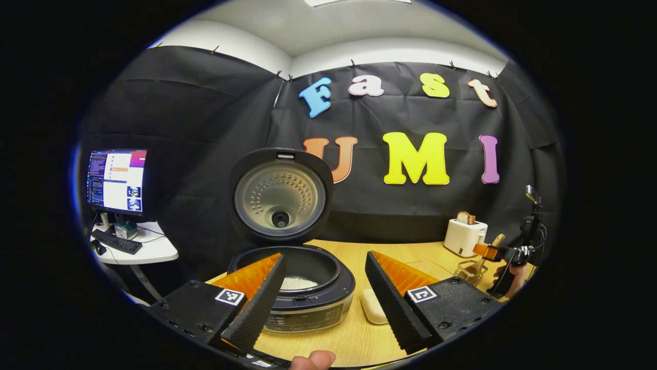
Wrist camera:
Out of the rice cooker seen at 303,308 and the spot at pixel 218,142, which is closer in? It's the rice cooker seen at 303,308.
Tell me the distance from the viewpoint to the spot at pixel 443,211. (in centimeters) Looks like 63.5 centimeters.
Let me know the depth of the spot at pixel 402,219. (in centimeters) Depth: 71.9 centimeters.
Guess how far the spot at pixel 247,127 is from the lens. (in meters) 0.889 meters from the camera.
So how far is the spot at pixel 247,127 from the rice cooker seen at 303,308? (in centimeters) My estimate is 105.9 centimeters.
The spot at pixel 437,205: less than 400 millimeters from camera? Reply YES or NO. NO
